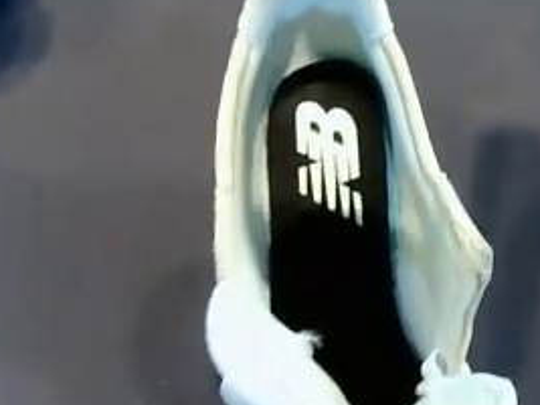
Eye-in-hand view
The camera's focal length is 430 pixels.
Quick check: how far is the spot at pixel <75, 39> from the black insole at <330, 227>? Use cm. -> 22.3 centimetres
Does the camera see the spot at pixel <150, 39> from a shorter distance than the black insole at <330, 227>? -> No.
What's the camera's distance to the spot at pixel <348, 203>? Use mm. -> 184 millimetres.
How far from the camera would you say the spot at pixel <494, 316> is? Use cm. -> Estimated at 21.1 centimetres.
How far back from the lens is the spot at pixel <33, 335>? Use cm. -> Close to 23.0 centimetres.
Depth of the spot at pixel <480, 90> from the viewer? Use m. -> Looks like 0.235 metres.
